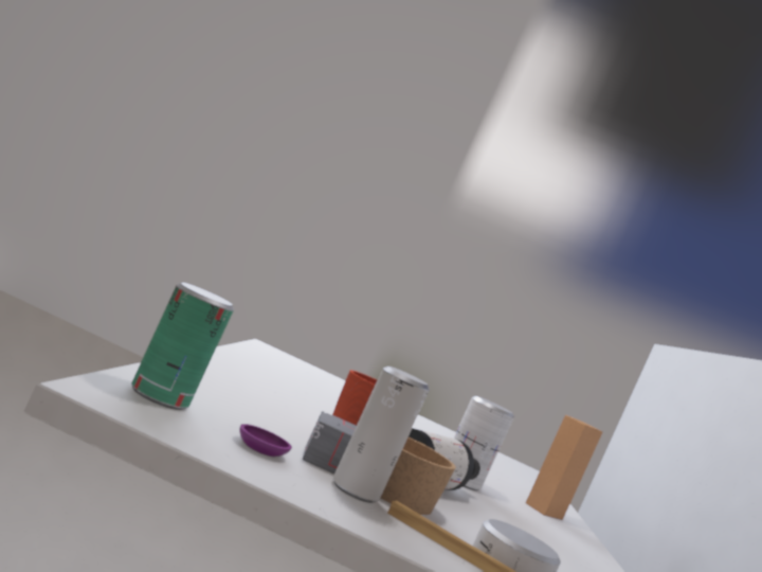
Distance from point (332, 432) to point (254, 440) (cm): 9.8
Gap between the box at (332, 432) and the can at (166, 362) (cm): 13.3
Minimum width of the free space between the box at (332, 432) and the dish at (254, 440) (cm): 2.5
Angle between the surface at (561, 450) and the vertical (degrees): 0
